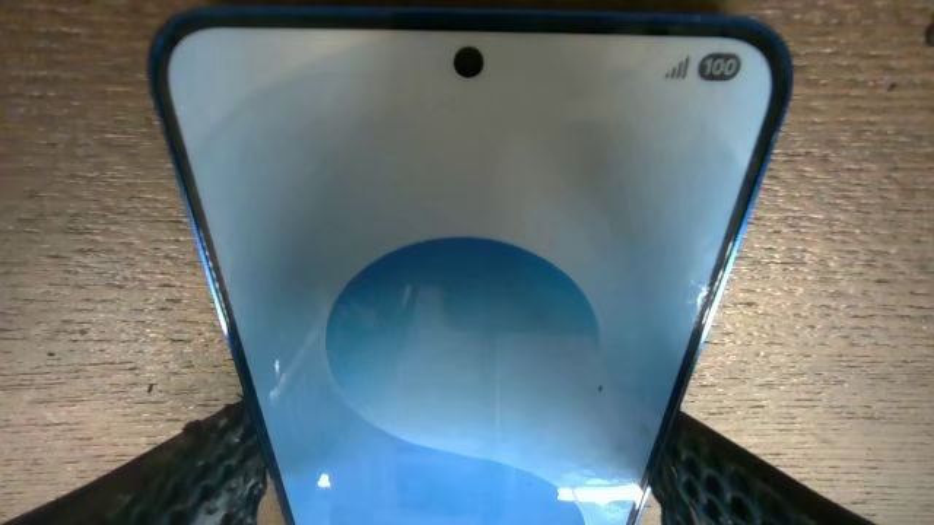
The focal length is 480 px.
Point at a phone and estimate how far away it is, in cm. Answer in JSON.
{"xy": [472, 174], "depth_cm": 6.0}
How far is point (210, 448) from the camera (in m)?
0.076
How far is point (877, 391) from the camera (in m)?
0.092
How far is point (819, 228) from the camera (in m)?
0.074
